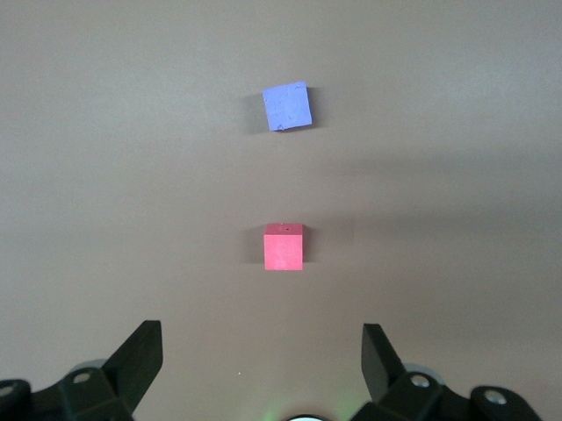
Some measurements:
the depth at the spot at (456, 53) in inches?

Approx. 20.0 inches.

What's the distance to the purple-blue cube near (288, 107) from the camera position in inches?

Approx. 18.9 inches.

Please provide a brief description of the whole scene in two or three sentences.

A blue cube and a pink cube rest on a plain greyish surface, with the blue one farther up in the view. Two black gripper fingers extend into the frame from the lower left and lower right. The rest of the surface is largely empty.

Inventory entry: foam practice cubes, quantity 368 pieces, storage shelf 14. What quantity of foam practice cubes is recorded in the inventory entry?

368 pieces

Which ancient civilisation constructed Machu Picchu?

The Inca civilisation

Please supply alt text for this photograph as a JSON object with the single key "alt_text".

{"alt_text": "Two cubes, one blue and one pink, on a plain grey surface, with black gripper fingers at the lower corners."}

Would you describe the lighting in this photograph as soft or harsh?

Soft and diffuse

